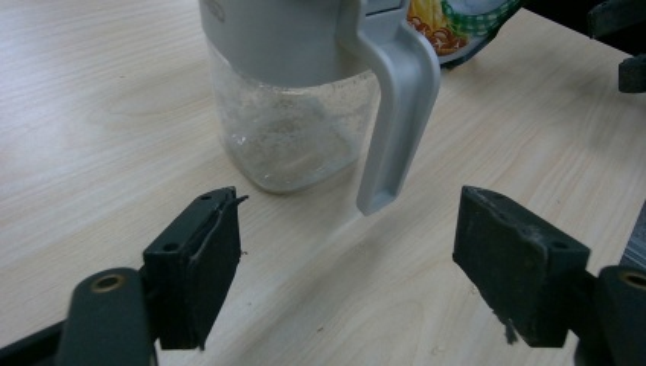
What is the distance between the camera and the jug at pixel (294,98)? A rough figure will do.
14 cm.
